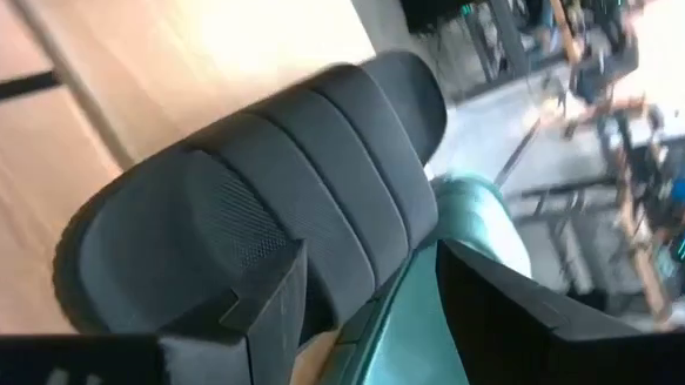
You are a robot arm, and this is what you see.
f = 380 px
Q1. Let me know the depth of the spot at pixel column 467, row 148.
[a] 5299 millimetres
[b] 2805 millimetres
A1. b

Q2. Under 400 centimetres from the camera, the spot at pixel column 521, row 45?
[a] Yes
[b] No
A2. a

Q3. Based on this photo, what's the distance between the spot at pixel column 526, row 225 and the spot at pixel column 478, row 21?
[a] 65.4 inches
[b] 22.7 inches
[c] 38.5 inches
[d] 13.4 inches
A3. a

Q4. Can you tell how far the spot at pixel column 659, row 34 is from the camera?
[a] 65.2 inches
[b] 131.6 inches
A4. b

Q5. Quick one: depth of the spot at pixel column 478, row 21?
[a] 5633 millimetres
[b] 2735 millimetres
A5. b

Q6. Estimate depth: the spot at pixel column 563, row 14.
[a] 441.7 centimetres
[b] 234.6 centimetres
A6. b

